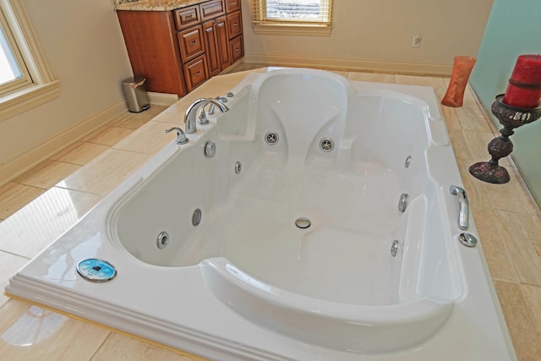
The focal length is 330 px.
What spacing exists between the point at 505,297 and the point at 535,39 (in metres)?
1.15

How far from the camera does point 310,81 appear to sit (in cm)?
206

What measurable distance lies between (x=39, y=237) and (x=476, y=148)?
1.74 m

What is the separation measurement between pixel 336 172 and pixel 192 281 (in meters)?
1.38

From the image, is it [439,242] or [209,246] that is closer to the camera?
[439,242]

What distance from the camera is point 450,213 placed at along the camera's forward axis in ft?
3.36

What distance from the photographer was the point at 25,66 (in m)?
2.36

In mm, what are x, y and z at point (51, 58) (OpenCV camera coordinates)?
(-1626, -906, 2459)

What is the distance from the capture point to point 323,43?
4.05 meters

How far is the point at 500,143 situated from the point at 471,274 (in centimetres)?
62

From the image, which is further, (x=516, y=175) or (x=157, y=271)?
(x=516, y=175)

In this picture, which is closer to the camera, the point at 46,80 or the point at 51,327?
the point at 51,327

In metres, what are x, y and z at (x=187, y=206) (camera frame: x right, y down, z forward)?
(-0.38, 0.12, 1.52)

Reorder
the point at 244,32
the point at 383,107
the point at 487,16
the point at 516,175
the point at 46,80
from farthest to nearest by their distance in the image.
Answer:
1. the point at 244,32
2. the point at 487,16
3. the point at 46,80
4. the point at 383,107
5. the point at 516,175

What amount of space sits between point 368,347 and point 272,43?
13.6 feet

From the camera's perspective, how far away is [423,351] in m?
0.69

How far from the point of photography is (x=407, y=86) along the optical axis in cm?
203

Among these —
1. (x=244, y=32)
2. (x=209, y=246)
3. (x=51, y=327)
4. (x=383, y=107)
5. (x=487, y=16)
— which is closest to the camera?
(x=51, y=327)

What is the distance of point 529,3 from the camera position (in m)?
1.47

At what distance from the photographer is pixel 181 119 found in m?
1.84

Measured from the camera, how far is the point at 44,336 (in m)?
0.77

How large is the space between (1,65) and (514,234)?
302 cm

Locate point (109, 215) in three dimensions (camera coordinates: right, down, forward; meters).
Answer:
(-0.51, 0.11, 1.06)
